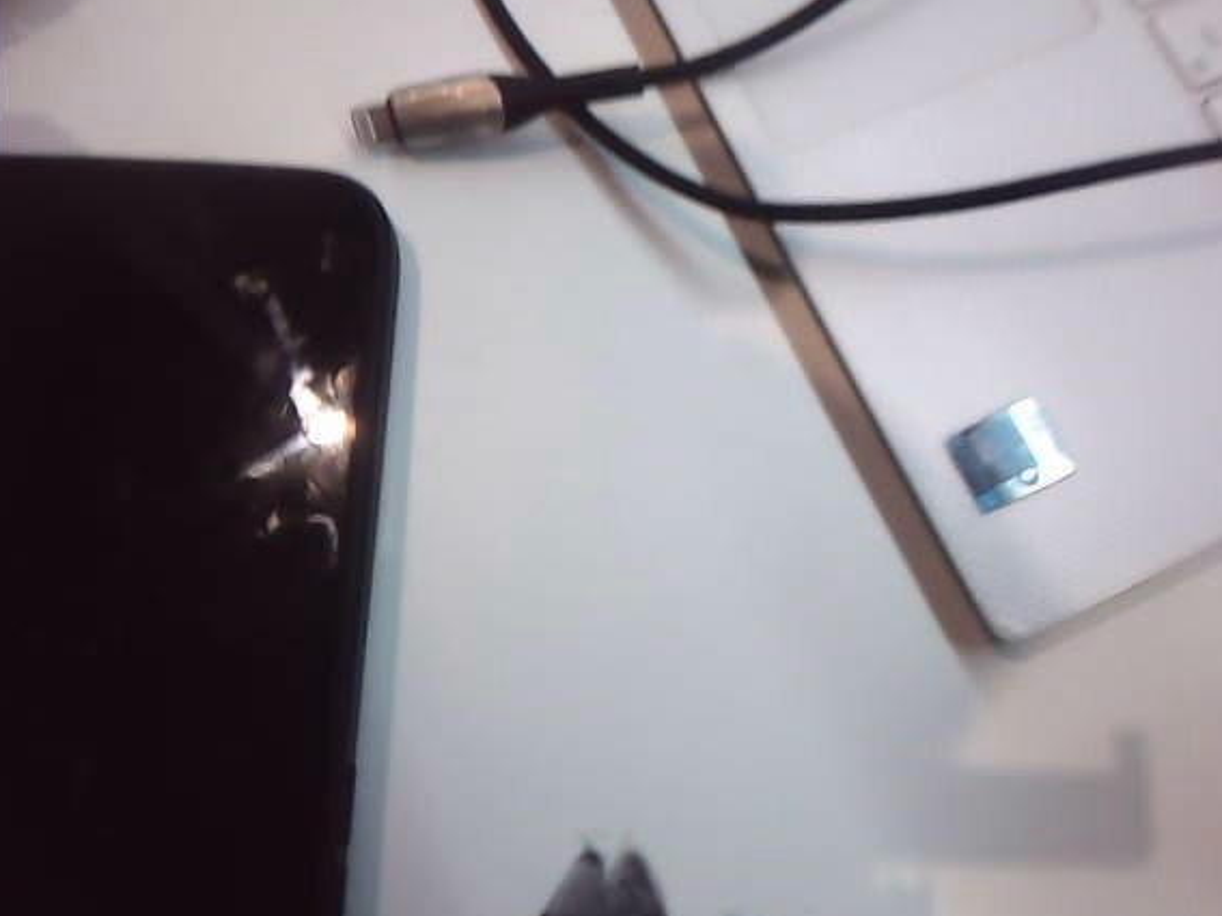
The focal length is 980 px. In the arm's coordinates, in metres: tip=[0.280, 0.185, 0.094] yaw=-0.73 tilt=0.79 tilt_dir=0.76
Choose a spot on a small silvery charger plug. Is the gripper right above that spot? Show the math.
Small silvery charger plug: pixel (429, 115)
Where the gripper would land: (612, 806)
Error right in the image ≈ -0.036 m
Error up in the image ≈ 0.114 m
Image right, in the arm's axes = (cos(yaw), sin(yaw)) = (cos(-0.73), sin(-0.73)) = (0.745, -0.667)
Image up, in the arm's axes = (-sin(yaw), cos(yaw)) = (0.667, 0.745)
Move = error right × image right + error up × image up = -0.036 × (0.745, -0.667) + 0.114 × (0.667, 0.745) = (0.049, 0.109) m
New position = tip + move = (0.280, 0.185) + (0.049, 0.109) = (0.329, 0.294) m
Length of the move = √(0.049² + 0.109²) = 0.120 m
Lined up (within 0.02 m)? 0.120 ≥ 0.02, so no
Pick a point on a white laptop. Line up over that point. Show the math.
White laptop: pixel (1029, 332)
Where the gripper would land: (612, 806)
Error right in the image ≈ 0.069 m
Error up in the image ≈ 0.079 m
Image right, in the arm's axes = (cos(yaw), sin(yaw)) = (cos(-0.73), sin(-0.73)) = (0.745, -0.667)
Image up, in the arm's axes = (-sin(yaw), cos(yaw)) = (0.667, 0.745)
Move = error right × image right + error up × image up = 0.069 × (0.745, -0.667) + 0.079 × (0.667, 0.745) = (0.104, 0.013) m
New position = tip + move = (0.280, 0.185) + (0.104, 0.013) = (0.384, 0.198) m
Length of the move = √(0.104² + 0.013²) = 0.105 m
Lined up to begin with (within 0.02 m)? 0.105 ≥ 0.02, so no
